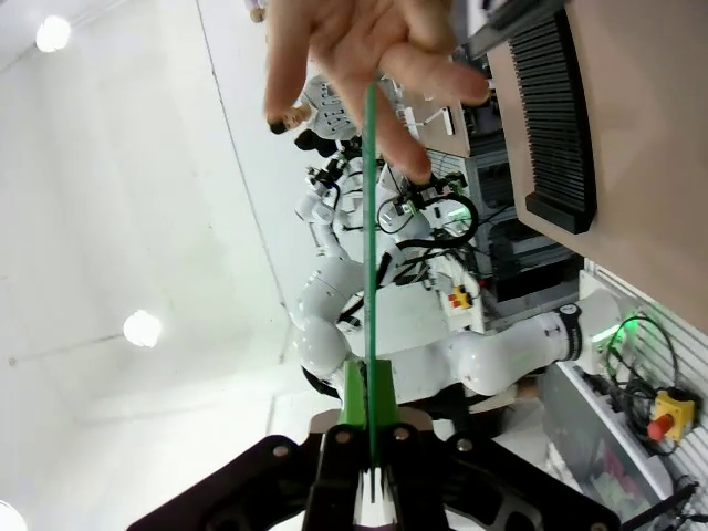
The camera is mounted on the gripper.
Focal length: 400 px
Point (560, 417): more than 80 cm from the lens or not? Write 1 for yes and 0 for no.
1
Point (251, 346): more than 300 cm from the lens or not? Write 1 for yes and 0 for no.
1
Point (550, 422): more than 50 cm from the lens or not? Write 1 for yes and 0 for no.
1
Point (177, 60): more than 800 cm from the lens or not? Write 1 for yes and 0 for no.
0
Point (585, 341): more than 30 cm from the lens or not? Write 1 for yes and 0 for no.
1
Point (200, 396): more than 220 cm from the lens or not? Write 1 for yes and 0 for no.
1
